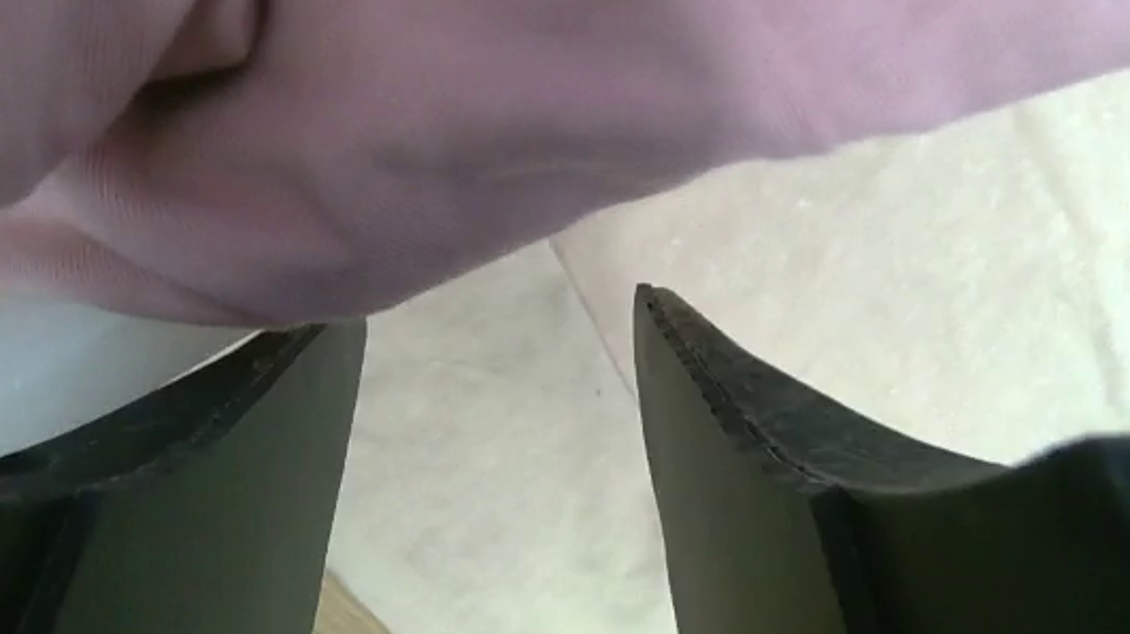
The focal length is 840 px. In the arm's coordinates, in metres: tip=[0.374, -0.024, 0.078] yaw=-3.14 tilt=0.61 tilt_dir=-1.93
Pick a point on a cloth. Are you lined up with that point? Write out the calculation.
Cloth: pixel (275, 9)
Where the gripper would land, going straight down: (444, 201)
Error right in the image ≈ -0.031 m
Error up in the image ≈ 0.056 m
Image right, in the arm's axes = (cos(yaw), sin(yaw)) = (cos(-3.14), sin(-3.14)) = (-1.000, -0.002)
Image up, in the arm's axes = (-sin(yaw), cos(yaw)) = (0.002, -1.000)
Move = error right * image right + error up * image up = -0.031 * (-1.000, -0.002) + 0.056 * (0.002, -1.000) = (0.031, -0.056) m
Target = tip + move = (0.374, -0.024) + (0.031, -0.056) = (0.405, -0.080) m
Length of the move = sqrt(0.031^2 + (-0.056)^2) = 0.064 m
Lined up (within 0.02 m)? 0.064 >= 0.02, so no
